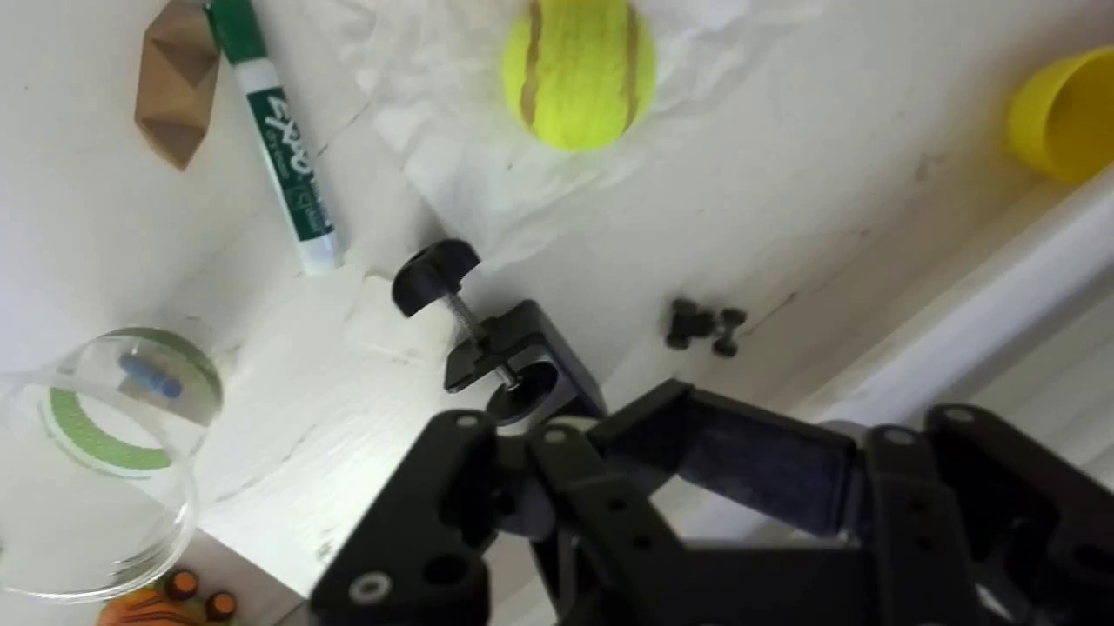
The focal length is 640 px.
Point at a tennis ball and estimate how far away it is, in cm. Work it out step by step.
Pixel: (578, 53)
Endpoints: (502, 75), (655, 75)
Apparent span = 655 − 502 = 153 px
Real span ≈ 6.0 cm
Distance from the camera = focal length × real span / apparent span = 640 × 6.0 / 153 = 25.1 cm
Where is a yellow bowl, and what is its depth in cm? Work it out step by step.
Pixel: (1062, 111)
Endpoints: (1061, 60), (1061, 179)
Apparent span = 179 − 60 = 119 px
Real span ≈ 5.4 cm
Distance from the camera = focal length × real span / apparent span = 640 × 5.4 / 119 = 29.0 cm
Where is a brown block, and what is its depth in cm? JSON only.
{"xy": [179, 63], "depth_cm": 25.2}
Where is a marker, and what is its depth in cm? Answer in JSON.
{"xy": [311, 227], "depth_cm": 28.3}
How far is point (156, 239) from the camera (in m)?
0.29
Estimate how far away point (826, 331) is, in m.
0.36
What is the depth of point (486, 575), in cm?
9.2
